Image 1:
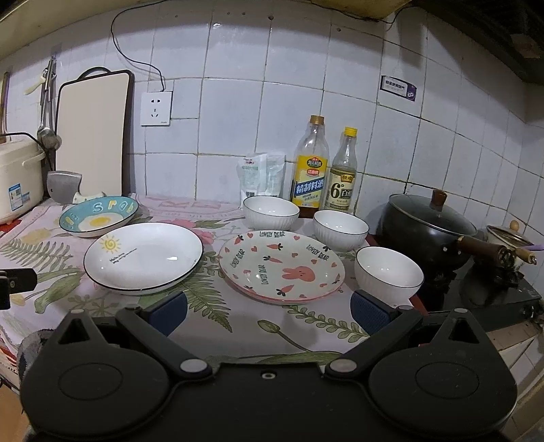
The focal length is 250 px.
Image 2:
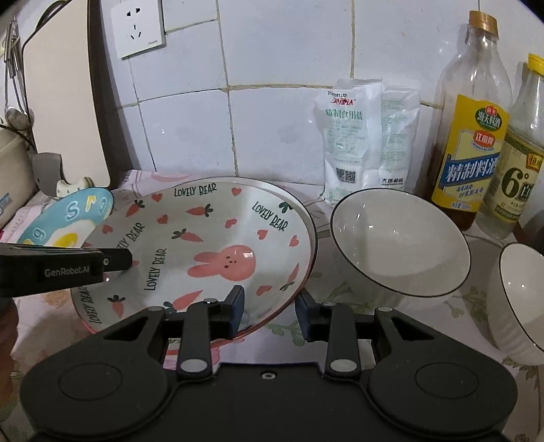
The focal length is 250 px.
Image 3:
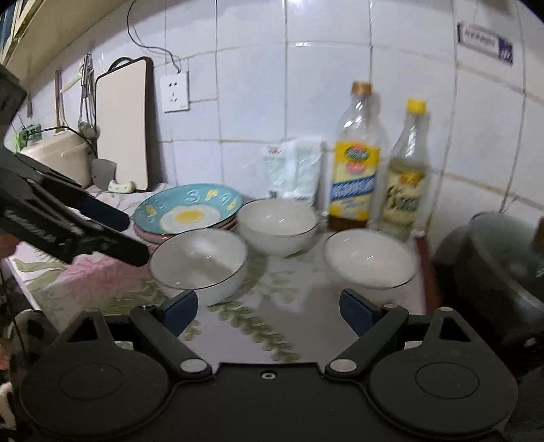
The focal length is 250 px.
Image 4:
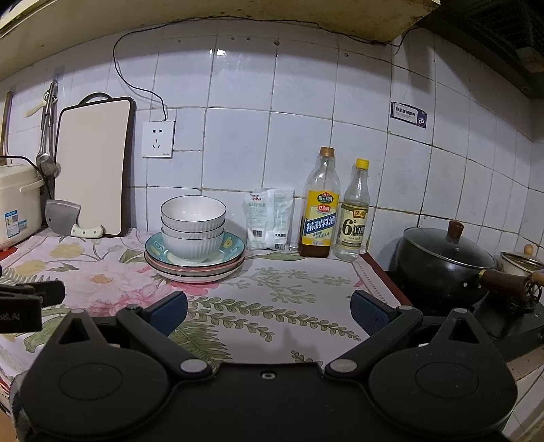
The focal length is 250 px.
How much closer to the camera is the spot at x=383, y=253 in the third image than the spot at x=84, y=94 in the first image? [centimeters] 17.3 centimetres.
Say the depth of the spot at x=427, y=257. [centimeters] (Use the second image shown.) 19.9 centimetres.
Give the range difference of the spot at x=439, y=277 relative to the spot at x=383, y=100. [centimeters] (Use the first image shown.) -8.6 centimetres.
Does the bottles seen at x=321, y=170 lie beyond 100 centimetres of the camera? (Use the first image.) No.
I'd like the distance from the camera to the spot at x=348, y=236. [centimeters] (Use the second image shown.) 20.5 centimetres.
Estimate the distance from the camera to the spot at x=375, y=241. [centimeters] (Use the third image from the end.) 22.1 centimetres.
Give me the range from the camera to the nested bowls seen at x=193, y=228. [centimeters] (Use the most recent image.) 40.8 centimetres.
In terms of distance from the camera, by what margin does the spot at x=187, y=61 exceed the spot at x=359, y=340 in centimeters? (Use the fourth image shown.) 16.4 centimetres.
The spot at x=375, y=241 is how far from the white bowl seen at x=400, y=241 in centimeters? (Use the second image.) 2.6 centimetres.
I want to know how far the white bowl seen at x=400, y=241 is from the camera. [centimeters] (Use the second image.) 21.5 centimetres.
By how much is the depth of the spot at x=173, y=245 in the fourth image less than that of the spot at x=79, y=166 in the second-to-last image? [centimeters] 22.0 centimetres.
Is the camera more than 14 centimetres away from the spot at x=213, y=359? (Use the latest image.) Yes.
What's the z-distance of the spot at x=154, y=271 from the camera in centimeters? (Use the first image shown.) 37.9 centimetres.
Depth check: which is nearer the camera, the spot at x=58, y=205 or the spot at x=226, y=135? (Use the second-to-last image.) The spot at x=58, y=205.
